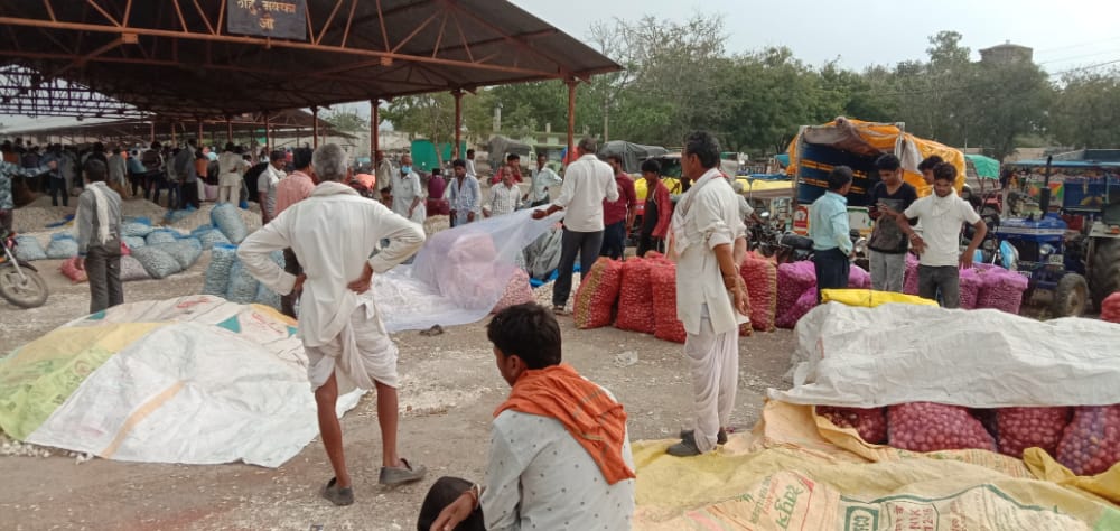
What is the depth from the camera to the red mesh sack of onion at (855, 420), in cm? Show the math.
Edges: (815, 410), (887, 413)
Real size across the line of sight ≈ 37.8 cm
Size in the image = sqrt((887 - 815)^2 + (413 - 410)^2) = 72 px
Focal length ≈ 720 px
Distance = focal length * real size / size in the image = 720 * 37.8 / 72 = 378.0 cm
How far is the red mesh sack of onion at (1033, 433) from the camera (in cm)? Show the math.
Edges: (995, 421), (1070, 421)
Real size across the line of sight ≈ 36.6 cm
Size in the image = 1070 - 995 = 75 px
Distance = focal length * real size / size in the image = 720 * 36.6 / 75 = 351.4 cm
